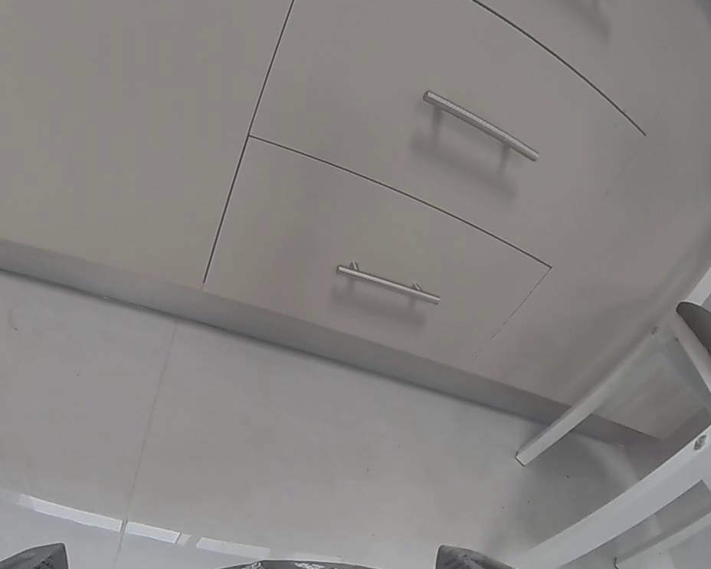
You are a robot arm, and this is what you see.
How far is the spot at (447, 257) from where the picture was taken? 55.1 centimetres.
How far away from the viewer does the spot at (144, 427) sit? 42.8 centimetres.
So how far away from us is the spot at (225, 473) in this picture? 43.7 centimetres.
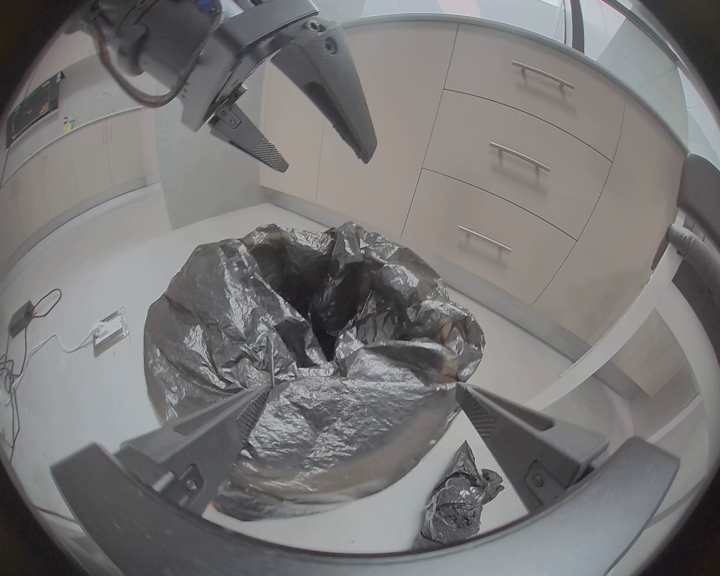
How far is the spot at (472, 154) from where the picture was taken? 38.7 centimetres.
How far away from the viewer does the spot at (472, 227) sit? 47.6 centimetres.
So how far away from us is the spot at (293, 126) in this picture? 61.2 centimetres.
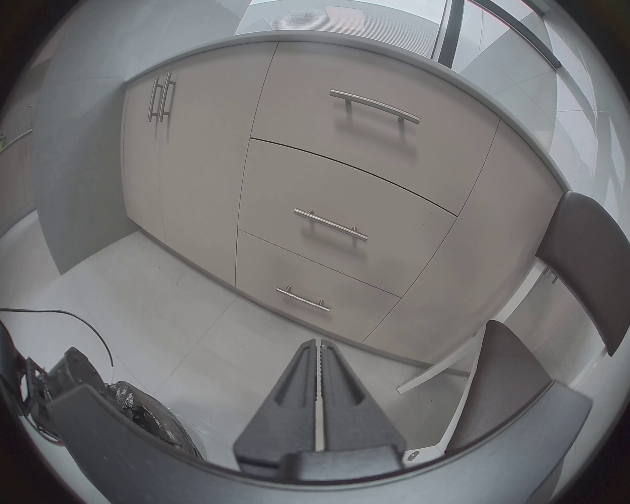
How far is the spot at (421, 281) from where the picture was taken? 35.0 centimetres.
How far away from the viewer does the spot at (291, 117) sit? 26.5 centimetres.
So how far away from us is the spot at (431, 292) in this picture? 35.5 centimetres.
